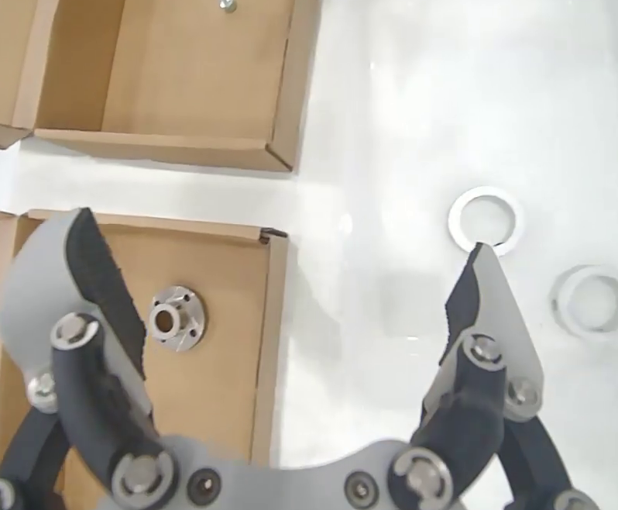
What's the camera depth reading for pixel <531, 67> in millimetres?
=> 267 mm
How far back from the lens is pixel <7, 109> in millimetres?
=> 416 mm
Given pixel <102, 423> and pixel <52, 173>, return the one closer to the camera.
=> Pixel <102, 423>
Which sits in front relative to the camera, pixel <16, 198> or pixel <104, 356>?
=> Pixel <104, 356>
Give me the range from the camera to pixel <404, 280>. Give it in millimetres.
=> 284 mm
